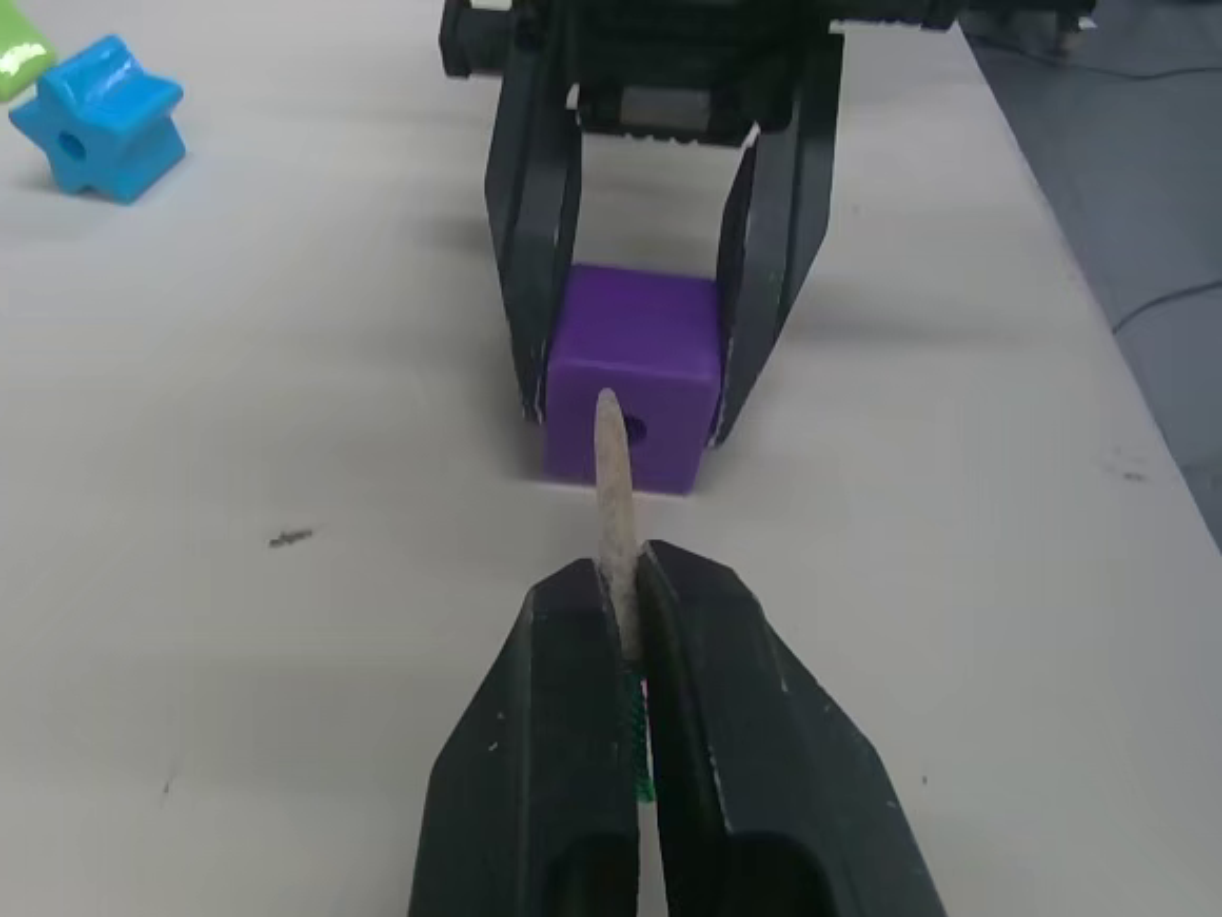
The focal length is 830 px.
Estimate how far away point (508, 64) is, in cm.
15.1
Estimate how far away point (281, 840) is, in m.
0.113
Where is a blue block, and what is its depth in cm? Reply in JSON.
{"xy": [100, 121], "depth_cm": 19.8}
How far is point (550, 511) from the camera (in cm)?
15.1
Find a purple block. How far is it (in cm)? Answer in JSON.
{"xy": [639, 336], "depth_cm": 14.2}
